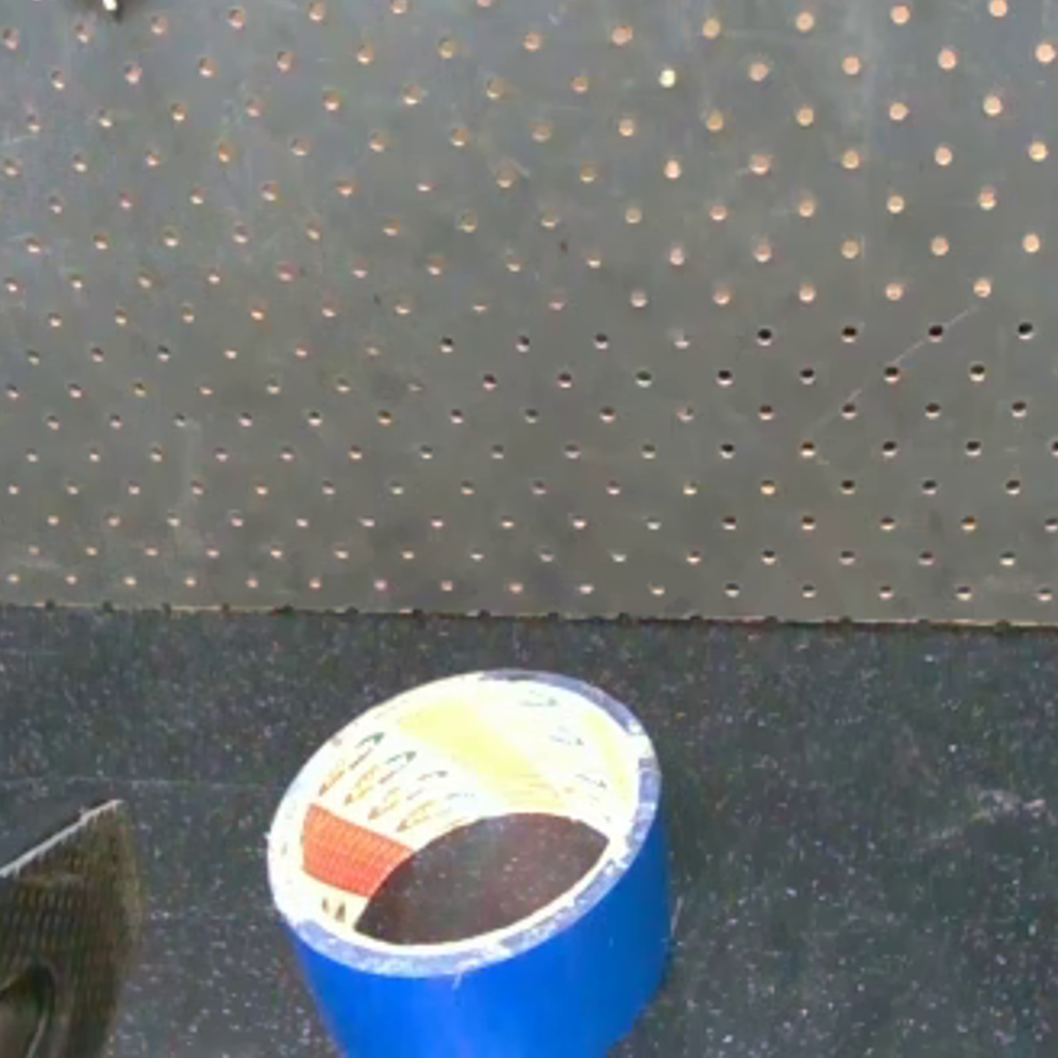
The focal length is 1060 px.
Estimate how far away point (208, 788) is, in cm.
32.3
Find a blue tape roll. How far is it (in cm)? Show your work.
Pixel: (543, 988)
Edges: (272, 864), (662, 864)
Size in pixels = 662 - 272 = 390 px
Physical size ≈ 8.7 cm
Depth = focal length × physical size / size in pixels = 1060 × 8.7 / 390 = 23.6 cm
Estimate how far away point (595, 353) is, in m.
0.335
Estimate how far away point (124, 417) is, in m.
0.376
